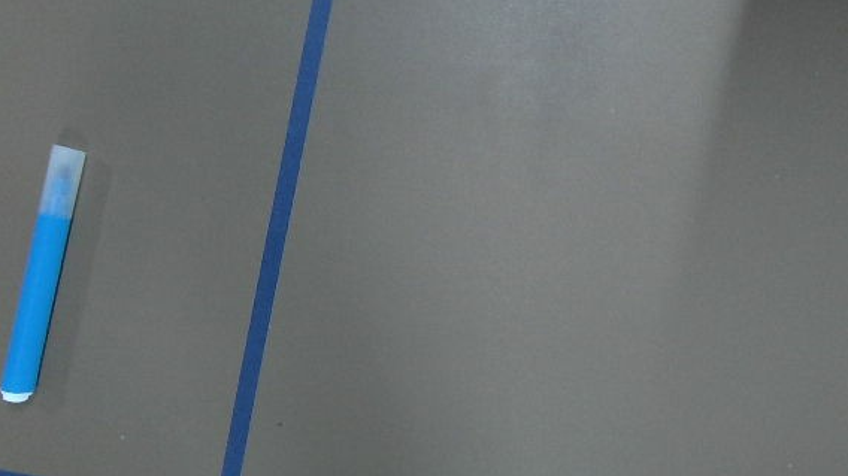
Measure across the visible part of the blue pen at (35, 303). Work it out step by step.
True span ~ 13.3 cm
Edges: (15, 402), (69, 148)
Span in pixels = sqrt((69 - 15)**2 + (402 - 148)**2) = 260 px
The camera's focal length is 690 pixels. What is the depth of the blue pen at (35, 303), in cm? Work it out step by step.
Depth = focal length * true span / span in pixels = 690 * 13.3 / 260 = 35.3 cm
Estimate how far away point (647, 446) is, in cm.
37.3
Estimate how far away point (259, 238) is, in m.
0.360
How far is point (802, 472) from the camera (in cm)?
37.6
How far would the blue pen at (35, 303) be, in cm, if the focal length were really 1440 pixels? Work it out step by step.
Depth = focal length * true span / span in pixels = 1440 * 13.3 / 260 = 73.7 cm
